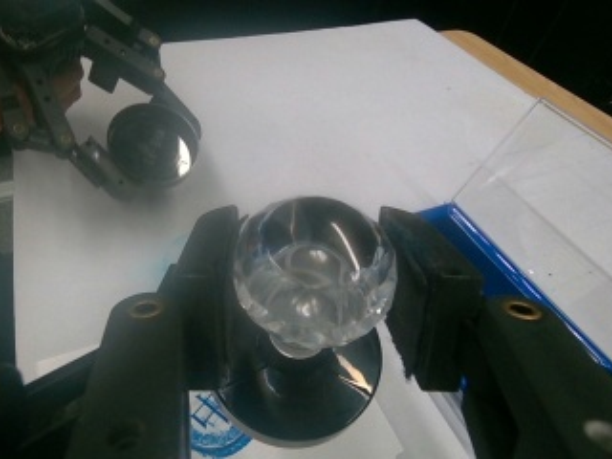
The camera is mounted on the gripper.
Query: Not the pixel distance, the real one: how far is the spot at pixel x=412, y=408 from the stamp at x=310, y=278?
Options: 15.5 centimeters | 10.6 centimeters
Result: 15.5 centimeters
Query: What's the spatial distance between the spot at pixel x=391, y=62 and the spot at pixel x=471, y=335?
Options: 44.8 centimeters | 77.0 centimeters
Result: 44.8 centimeters
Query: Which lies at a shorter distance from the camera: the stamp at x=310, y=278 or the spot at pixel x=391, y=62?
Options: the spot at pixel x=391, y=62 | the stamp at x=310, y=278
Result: the stamp at x=310, y=278
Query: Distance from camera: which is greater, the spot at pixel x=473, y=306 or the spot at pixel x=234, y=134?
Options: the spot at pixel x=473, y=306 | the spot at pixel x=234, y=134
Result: the spot at pixel x=234, y=134
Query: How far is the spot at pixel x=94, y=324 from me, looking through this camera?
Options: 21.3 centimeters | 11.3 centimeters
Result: 21.3 centimeters
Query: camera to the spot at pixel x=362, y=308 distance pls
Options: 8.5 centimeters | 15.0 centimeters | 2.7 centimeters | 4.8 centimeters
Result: 8.5 centimeters
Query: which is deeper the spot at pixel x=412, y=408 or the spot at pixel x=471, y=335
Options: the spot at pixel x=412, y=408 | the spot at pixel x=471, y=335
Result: the spot at pixel x=412, y=408
